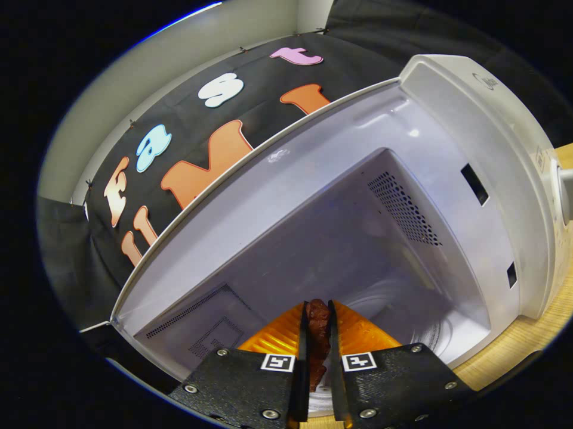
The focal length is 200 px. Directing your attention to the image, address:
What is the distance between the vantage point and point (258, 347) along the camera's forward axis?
76mm

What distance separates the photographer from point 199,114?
0.542 metres

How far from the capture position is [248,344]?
0.078 m

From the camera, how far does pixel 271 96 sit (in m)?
0.505

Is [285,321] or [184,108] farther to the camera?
[184,108]

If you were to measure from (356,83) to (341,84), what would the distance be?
57 mm

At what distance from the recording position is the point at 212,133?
52.3 centimetres

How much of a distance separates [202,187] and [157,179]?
22.5 cm

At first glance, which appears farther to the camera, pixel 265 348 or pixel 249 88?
pixel 249 88

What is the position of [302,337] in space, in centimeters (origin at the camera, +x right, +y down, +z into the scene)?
(0.6, 7.7, 8.4)

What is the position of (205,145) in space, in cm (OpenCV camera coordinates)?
(-26.5, -24.6, 52.1)

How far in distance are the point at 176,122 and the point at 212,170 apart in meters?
0.349

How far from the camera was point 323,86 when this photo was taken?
486 mm

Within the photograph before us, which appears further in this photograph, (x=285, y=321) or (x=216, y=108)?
(x=216, y=108)

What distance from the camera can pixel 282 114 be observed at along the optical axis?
494 millimetres

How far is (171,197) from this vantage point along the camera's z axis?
52.7 cm

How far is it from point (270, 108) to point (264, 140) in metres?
0.138

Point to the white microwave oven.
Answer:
(410, 196)
